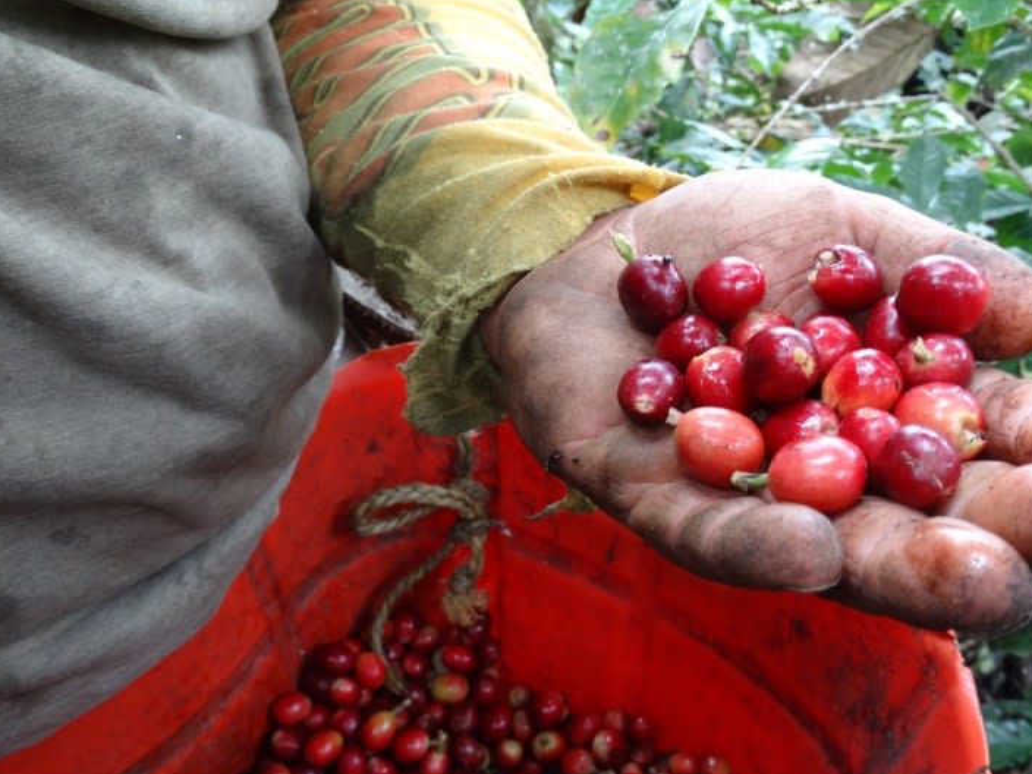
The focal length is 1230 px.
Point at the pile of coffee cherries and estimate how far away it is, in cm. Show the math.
Location: (811, 376)
Edge pixels: (635, 364), (977, 400)
Span in pixels = √((977 − 635)² + (400 − 364)²) = 344 px
True span ≈ 7.1 cm
Distance from the camera = focal length × true span / span in pixels = 1230 × 7.1 / 344 = 25.4 cm
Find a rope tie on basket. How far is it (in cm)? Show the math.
Location: (461, 532)
Edge pixels: (395, 691), (463, 433)
Span in pixels = √((463 − 395)² + (691 − 433)²) = 267 px
True span ≈ 8.1 cm
Distance from the camera = focal length × true span / span in pixels = 1230 × 8.1 / 267 = 37.3 cm
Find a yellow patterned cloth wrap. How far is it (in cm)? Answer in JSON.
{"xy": [440, 160], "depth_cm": 28.3}
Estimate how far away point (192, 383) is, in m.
0.24
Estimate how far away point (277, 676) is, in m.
0.39
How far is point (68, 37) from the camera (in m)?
0.22
